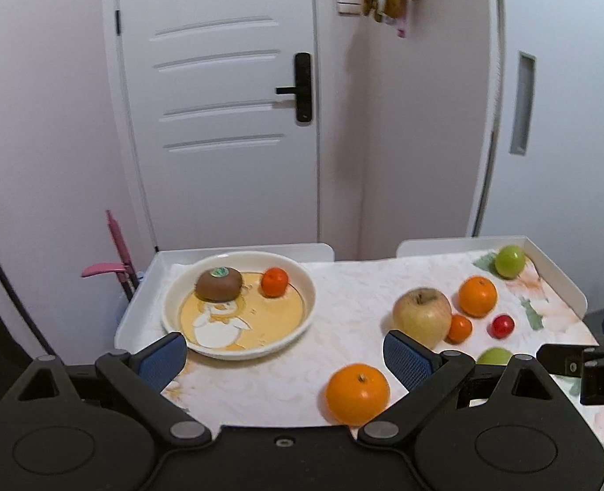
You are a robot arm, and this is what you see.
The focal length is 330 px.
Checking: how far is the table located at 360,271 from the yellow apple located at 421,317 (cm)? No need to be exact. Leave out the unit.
17
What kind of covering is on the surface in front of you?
The surface has a pale covering with a floral pattern.
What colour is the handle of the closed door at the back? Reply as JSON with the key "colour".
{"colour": "black"}
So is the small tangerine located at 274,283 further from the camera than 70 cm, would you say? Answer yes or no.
No.
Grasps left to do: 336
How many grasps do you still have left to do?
I have 336 grasps left to do.
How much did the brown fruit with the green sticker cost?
I can't tell from the photo what that fruit cost.
